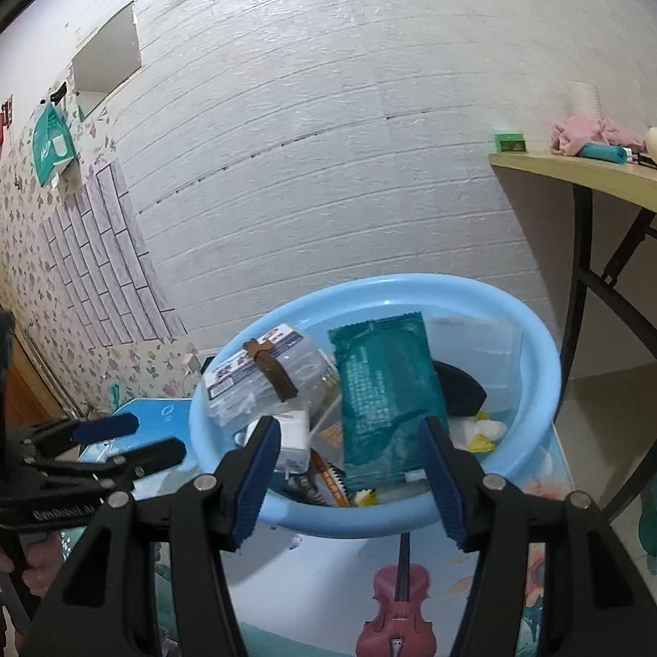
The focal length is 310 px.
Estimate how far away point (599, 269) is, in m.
0.544
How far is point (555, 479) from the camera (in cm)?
17.4
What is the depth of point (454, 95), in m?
0.449
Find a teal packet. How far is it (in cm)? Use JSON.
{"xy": [390, 386], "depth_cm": 14.4}
